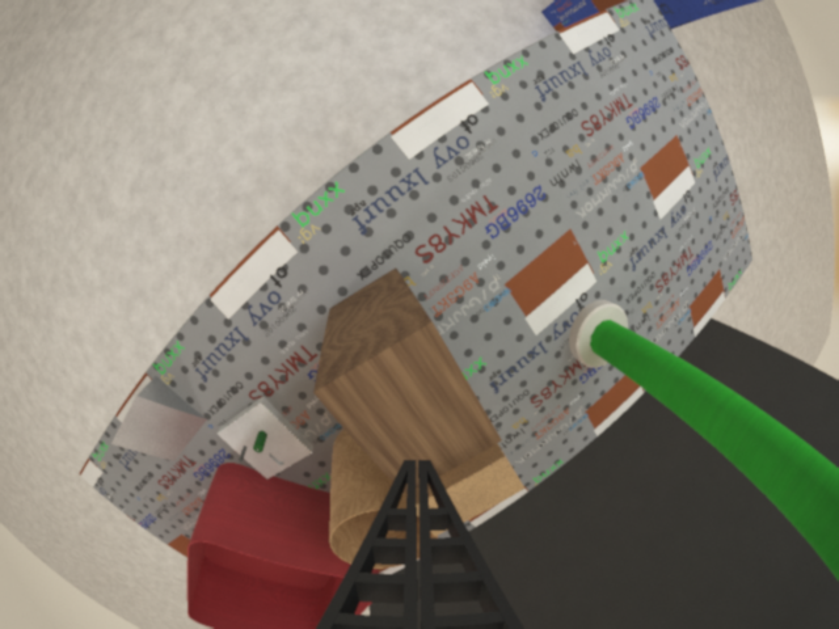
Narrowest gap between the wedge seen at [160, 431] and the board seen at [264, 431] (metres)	0.02
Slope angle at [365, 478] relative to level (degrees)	90
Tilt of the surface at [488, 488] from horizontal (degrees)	13
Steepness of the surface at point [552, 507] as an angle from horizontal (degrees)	90
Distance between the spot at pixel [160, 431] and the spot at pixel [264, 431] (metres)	0.14
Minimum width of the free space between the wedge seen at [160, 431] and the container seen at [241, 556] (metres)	0.05
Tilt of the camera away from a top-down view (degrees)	21
